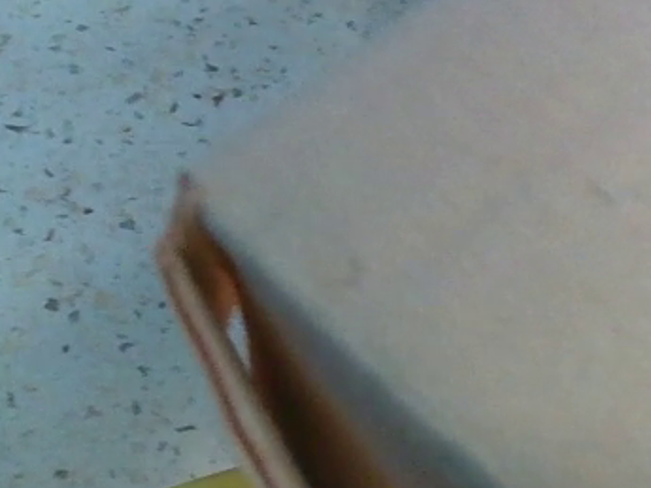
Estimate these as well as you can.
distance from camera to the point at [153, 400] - 5.2 inches
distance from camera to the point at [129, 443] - 5.1 inches
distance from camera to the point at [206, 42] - 6.3 inches
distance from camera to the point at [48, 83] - 6.0 inches
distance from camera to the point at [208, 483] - 3.4 inches
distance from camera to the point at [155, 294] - 5.5 inches
